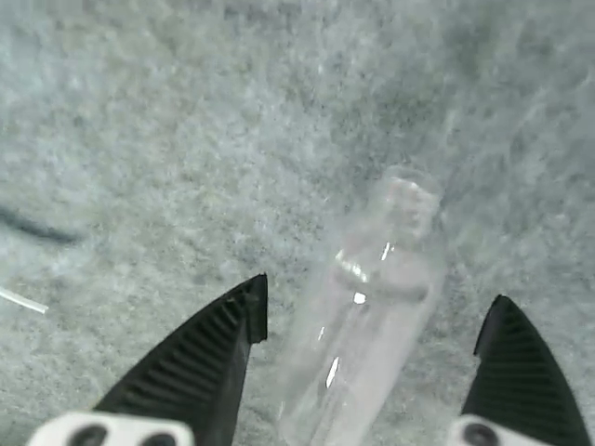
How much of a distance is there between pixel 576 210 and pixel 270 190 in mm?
111

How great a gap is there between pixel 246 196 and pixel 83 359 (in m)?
0.12

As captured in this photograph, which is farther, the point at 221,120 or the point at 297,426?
the point at 297,426

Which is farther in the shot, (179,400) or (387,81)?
(387,81)

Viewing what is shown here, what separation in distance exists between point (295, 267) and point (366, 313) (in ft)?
0.12

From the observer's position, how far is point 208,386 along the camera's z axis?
3.48 inches

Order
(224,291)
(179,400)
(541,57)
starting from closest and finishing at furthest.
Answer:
1. (179,400)
2. (541,57)
3. (224,291)

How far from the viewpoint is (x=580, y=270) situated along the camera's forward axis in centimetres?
16.4

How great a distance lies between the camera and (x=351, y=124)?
13.9 cm

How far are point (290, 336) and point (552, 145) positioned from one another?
126mm

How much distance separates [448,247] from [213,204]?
90mm

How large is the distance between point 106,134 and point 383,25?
0.317 feet

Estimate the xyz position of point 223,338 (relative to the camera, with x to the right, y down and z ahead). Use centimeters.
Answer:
(-2.0, 2.8, 10.3)

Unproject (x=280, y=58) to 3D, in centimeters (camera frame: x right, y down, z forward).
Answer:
(-0.8, -5.1, 13.0)

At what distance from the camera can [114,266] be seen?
0.17 metres

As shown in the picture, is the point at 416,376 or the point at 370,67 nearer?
the point at 370,67

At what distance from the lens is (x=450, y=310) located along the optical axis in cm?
17.5

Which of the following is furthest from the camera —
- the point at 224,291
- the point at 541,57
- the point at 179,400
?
the point at 224,291

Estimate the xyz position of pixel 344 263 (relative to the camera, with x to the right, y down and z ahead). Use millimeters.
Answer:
(15, 16, 165)

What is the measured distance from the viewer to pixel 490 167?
0.14 meters

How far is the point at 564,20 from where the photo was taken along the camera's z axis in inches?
4.90

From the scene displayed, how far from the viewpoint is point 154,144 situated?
14.4cm

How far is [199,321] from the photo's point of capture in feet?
0.36
